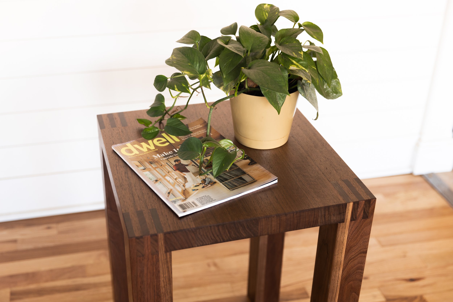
Operator: How far away from the viewer does the magazine seen at column 186, row 172 sit? Write numbers in words.
Robot: one hundred twenty-five centimetres
Operator: How far away does the pothos plant seen at column 242, row 76 sit from the point where this was shot? Write numbers in words.
Robot: one hundred twenty-one centimetres
Operator: Depth estimate for the cream plastic flower pot, please. Write numbers in words.
Robot: one hundred twenty-eight centimetres
Operator: How distant is the pothos plant seen at column 242, row 76 from pixel column 154, row 47? Write numbers in words.
Robot: seventy-seven centimetres
Operator: How far from the camera would you say the plant stem seen at column 214, row 107 is? Write numbers in words.
Robot: one hundred twenty-nine centimetres
Operator: What's the distance to pixel column 154, row 47 from the camera position? Write numbers in words.
Robot: one hundred ninety-two centimetres
